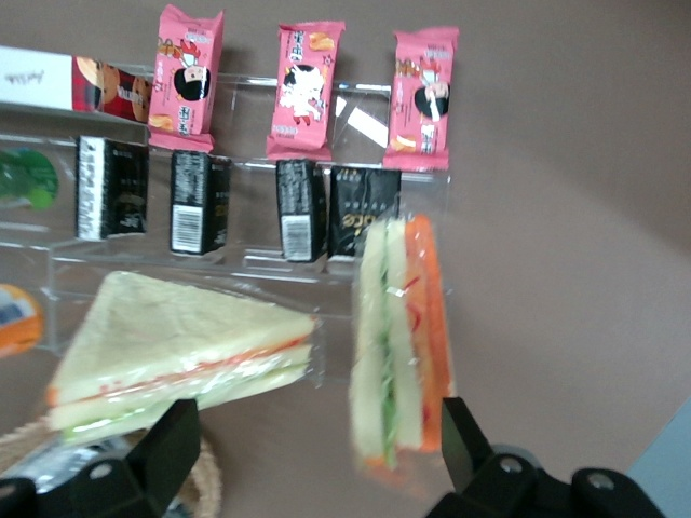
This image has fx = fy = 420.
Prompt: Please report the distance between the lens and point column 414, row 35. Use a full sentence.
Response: Along the camera's viewing axis, point column 414, row 35 is 0.35 m out.

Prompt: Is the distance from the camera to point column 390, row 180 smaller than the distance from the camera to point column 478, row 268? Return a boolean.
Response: True

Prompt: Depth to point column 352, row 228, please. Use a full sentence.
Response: The distance between the lens and point column 352, row 228 is 0.32 m.

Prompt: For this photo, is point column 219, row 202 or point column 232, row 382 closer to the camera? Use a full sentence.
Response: Between point column 232, row 382 and point column 219, row 202, the nearer to the camera turns out to be point column 232, row 382.

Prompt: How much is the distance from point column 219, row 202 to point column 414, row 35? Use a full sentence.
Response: Measured point to point, point column 219, row 202 and point column 414, row 35 are 0.22 m apart.

